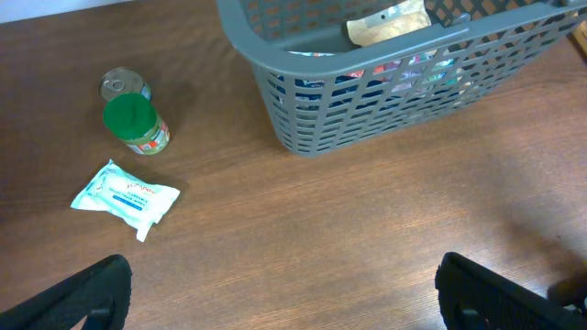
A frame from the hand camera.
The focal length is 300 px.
(1) Which direction and how far sideways to align the fingertips with the container @ (133,120) (meters)?
Solution: 0.225m to the left.
(2) What's the approach distance from the fingertips to the container @ (133,120) (meters)?
Solution: 0.328m.
